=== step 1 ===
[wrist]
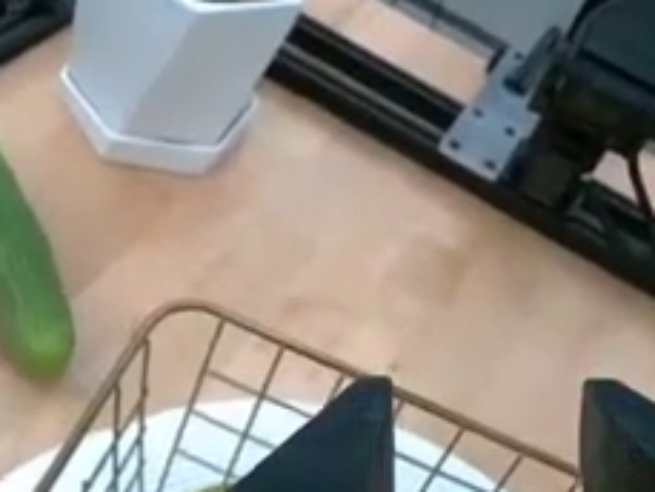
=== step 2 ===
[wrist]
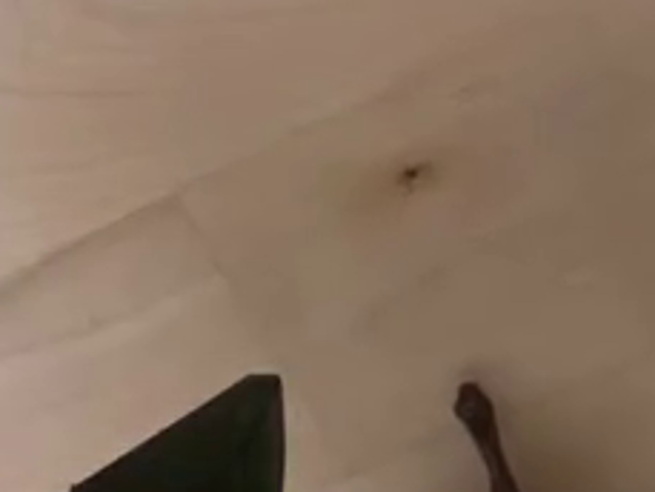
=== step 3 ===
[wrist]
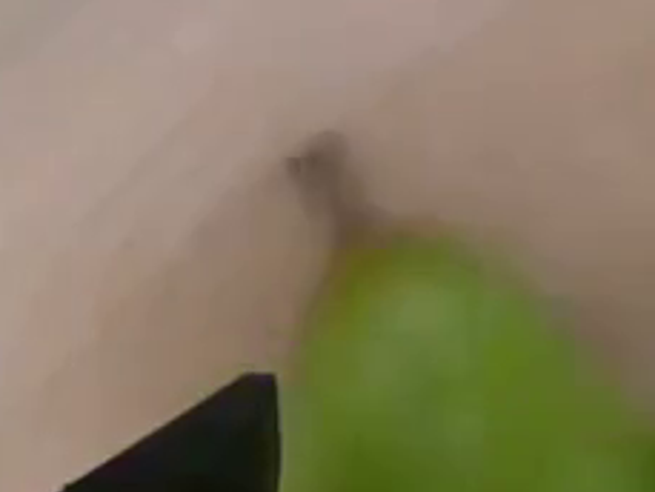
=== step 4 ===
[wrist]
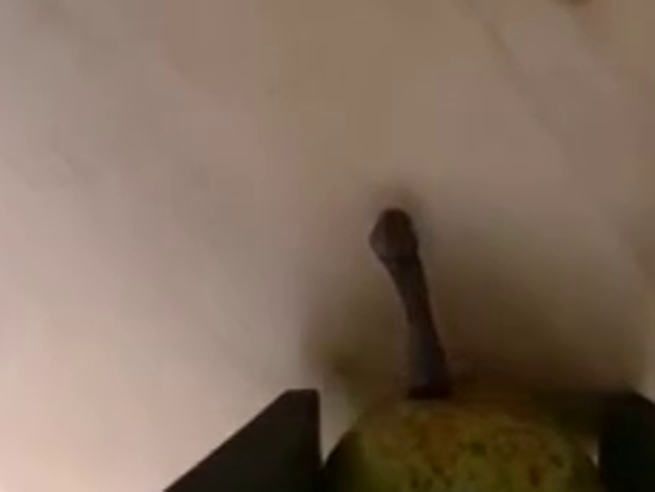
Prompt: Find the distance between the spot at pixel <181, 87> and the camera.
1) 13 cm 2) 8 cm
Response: 2)

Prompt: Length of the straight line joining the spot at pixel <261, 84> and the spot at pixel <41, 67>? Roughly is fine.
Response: 2 cm

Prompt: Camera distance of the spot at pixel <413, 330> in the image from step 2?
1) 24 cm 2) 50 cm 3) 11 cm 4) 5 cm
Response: 3)

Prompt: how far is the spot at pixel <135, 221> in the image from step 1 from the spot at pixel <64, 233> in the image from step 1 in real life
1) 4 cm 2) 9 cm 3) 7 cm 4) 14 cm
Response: 1)

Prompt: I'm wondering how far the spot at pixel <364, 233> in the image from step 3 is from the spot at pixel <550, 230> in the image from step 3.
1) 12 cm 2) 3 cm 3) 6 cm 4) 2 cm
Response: 2)

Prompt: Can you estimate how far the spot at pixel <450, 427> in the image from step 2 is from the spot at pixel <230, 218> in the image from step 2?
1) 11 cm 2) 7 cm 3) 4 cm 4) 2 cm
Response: 3)

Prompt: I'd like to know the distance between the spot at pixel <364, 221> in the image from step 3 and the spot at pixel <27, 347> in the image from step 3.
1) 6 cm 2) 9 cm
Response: 1)

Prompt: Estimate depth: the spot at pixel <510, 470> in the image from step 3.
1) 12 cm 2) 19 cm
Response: 1)

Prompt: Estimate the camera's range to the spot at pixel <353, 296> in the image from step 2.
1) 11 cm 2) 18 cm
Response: 1)

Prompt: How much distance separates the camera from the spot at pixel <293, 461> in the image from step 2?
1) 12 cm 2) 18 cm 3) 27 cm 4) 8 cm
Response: 1)

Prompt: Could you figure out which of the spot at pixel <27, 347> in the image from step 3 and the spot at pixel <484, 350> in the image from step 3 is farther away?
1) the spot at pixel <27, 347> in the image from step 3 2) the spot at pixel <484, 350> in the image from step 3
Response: 1)

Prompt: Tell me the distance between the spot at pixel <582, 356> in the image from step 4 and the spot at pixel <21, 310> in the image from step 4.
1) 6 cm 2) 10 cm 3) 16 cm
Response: 1)

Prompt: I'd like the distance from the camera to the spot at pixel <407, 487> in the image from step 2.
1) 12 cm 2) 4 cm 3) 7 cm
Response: 1)

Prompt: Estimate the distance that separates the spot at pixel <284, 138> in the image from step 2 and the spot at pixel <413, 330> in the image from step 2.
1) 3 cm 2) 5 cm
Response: 1)

